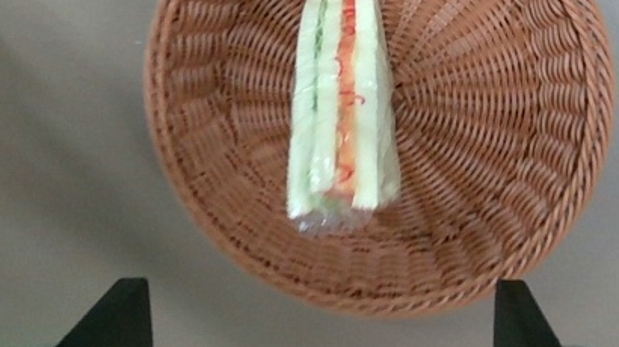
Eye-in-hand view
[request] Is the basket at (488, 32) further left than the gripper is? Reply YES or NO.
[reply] NO
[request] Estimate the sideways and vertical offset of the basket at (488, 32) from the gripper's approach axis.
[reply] right 0.090 metres, then up 0.059 metres
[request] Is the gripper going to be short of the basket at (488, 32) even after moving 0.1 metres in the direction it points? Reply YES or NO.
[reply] YES
